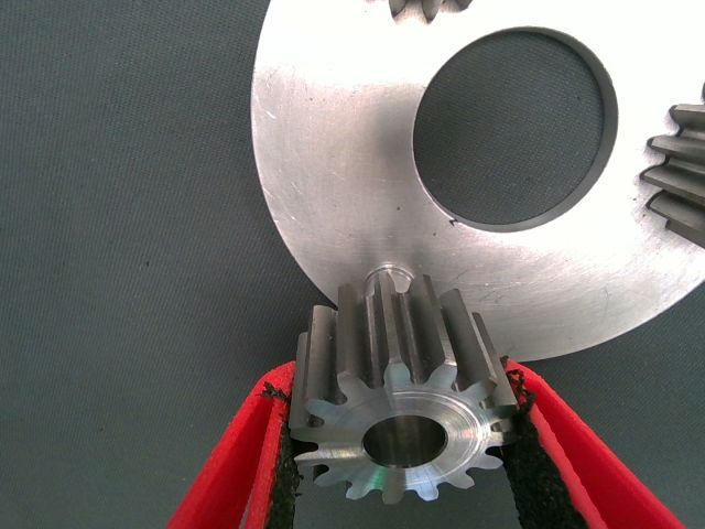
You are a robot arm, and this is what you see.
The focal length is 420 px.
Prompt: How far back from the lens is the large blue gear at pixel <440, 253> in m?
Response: I don't see a large blue gear.

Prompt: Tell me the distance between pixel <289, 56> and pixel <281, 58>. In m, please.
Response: approx 0.002 m

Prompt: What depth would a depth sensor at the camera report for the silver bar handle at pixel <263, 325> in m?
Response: This photo doesn't show any silver bar handle.

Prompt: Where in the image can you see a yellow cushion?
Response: I can't find the yellow cushion in this picture.

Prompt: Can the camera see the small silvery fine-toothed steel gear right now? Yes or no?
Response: yes

